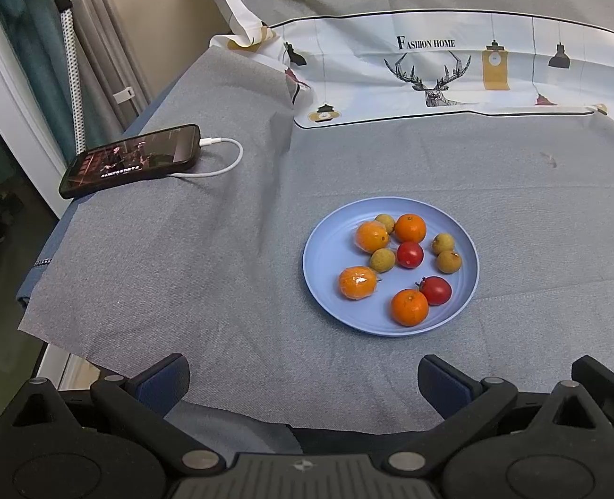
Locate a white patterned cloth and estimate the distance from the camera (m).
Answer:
(481, 75), 0.632 m

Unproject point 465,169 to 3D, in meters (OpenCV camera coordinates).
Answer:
(0.247, -0.128, 0.500)

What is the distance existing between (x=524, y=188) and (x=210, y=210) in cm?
44.4

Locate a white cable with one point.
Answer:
(240, 150)

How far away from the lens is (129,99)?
2.362 ft

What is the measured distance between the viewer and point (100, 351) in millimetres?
215

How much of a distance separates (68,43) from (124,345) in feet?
2.218

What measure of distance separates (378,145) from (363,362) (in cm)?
38.1

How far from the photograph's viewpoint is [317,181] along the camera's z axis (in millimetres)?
524

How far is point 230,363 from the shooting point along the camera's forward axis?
10.90 inches

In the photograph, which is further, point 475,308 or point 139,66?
point 139,66

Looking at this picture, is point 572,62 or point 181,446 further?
point 572,62

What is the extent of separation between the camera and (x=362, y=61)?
2.140 feet

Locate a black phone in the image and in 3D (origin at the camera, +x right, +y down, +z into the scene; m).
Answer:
(132, 160), at (-0.180, -0.094, 0.326)

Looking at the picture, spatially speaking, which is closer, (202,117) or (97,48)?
(202,117)

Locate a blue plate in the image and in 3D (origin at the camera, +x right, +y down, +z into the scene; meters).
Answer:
[331, 249], at (0.029, 0.000, 0.417)

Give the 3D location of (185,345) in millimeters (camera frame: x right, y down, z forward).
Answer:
(-95, 74, 256)

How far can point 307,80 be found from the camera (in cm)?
67.2

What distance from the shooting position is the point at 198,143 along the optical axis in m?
0.339

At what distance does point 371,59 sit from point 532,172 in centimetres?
39.3

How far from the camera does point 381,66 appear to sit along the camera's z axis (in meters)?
0.657
